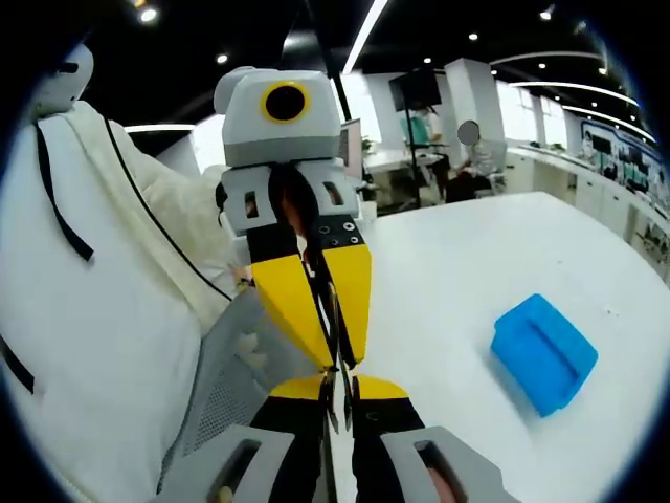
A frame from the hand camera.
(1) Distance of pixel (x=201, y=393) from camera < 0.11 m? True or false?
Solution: false
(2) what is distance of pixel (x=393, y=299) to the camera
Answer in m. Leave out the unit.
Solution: 0.408
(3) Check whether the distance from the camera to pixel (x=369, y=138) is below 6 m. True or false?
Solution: true
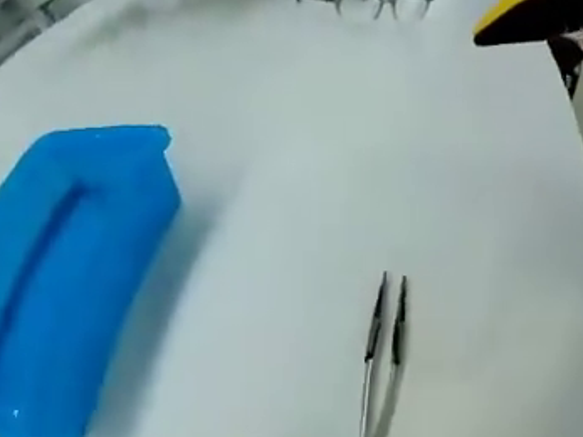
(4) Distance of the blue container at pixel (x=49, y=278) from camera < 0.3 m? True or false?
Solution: true
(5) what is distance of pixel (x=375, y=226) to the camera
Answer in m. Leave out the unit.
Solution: 0.192
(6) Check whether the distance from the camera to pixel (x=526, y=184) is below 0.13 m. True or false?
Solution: false
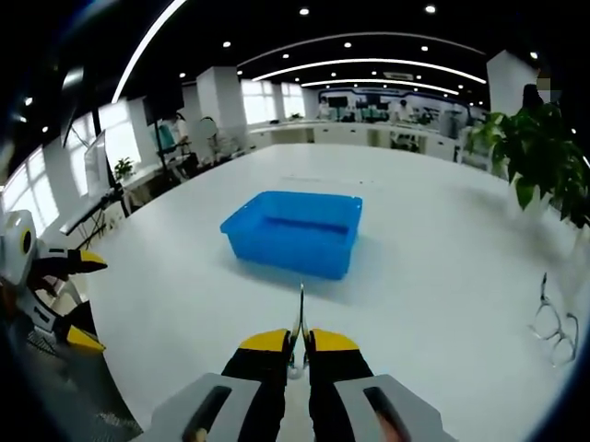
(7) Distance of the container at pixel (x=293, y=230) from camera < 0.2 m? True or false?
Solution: false
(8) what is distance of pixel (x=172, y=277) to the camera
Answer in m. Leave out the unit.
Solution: 0.241
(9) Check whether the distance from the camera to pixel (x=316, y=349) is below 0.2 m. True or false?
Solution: true
